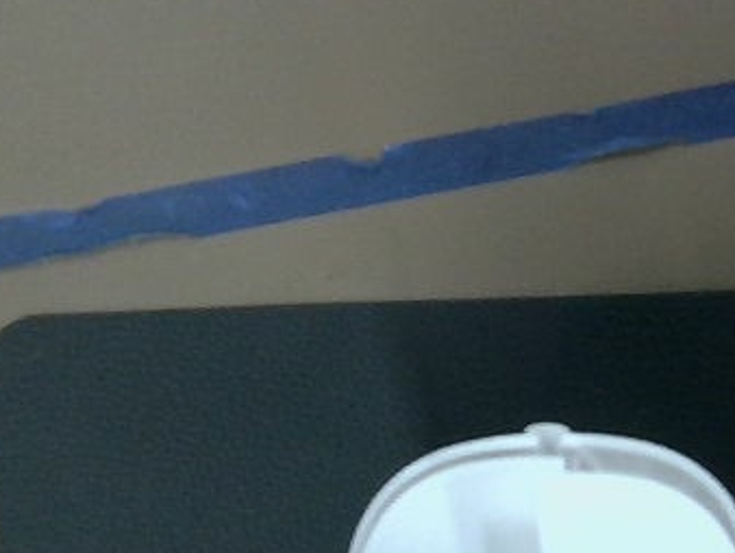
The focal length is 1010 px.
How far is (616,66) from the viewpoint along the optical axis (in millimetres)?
183

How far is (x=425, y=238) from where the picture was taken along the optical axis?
7.29 inches

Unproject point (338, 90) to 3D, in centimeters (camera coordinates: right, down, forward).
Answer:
(-0.5, -3.3, 18.7)

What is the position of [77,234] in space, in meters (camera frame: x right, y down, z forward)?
(-0.052, -0.007, 0.190)

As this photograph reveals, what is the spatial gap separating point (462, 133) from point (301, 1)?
0.04m

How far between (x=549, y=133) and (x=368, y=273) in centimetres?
4.1

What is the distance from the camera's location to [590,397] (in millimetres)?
182

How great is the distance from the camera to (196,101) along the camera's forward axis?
0.19 metres

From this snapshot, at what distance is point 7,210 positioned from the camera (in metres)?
0.19

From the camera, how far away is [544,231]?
184 millimetres

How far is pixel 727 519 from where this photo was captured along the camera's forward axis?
0.15 metres

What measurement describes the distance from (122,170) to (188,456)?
2.08 inches

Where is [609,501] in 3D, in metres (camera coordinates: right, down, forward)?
(0.030, 0.028, 0.121)

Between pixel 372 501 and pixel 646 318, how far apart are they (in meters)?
0.06

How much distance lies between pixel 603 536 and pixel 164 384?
3.72 inches

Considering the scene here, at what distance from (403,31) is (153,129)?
0.05 metres

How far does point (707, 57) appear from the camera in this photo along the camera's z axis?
182 millimetres

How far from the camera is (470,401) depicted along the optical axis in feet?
0.60
